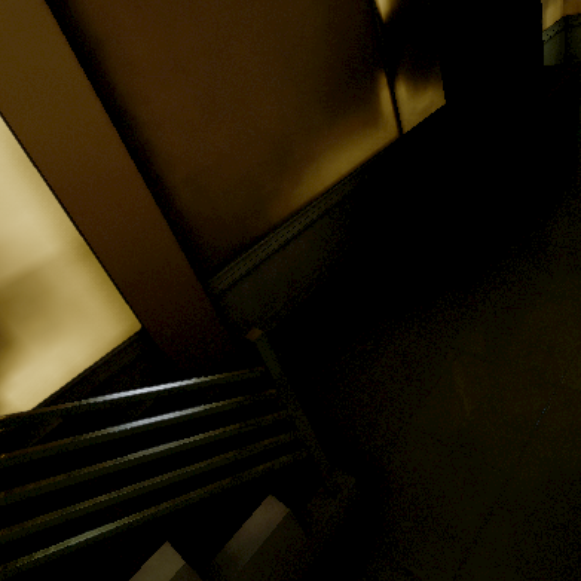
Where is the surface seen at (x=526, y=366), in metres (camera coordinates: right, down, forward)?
(1.12, 0.36, 2.14)

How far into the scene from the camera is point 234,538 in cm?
157

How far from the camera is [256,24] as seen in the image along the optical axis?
7.14ft

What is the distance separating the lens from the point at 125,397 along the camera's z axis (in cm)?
114

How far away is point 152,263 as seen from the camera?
82.8 inches

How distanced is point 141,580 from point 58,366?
97cm

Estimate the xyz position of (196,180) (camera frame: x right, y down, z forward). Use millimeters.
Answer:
(-407, -501, 2190)

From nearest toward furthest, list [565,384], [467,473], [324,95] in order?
[467,473] < [565,384] < [324,95]

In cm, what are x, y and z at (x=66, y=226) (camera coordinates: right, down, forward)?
(-82, -25, 190)

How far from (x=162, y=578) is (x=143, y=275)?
3.76 ft

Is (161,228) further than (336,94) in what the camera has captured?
No

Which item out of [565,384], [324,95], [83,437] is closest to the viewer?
[83,437]

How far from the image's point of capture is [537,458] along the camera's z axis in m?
1.80

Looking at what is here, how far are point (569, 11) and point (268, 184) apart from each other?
404 cm

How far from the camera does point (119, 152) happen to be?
6.24 ft

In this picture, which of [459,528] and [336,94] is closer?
[459,528]

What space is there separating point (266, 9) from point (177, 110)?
679 millimetres

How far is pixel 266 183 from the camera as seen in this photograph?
2.44 meters

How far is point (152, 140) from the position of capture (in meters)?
2.02

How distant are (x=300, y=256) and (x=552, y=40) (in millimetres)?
3664

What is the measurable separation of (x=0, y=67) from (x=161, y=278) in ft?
3.03

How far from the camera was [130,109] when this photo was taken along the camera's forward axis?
1931mm

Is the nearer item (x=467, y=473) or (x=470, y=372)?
(x=467, y=473)
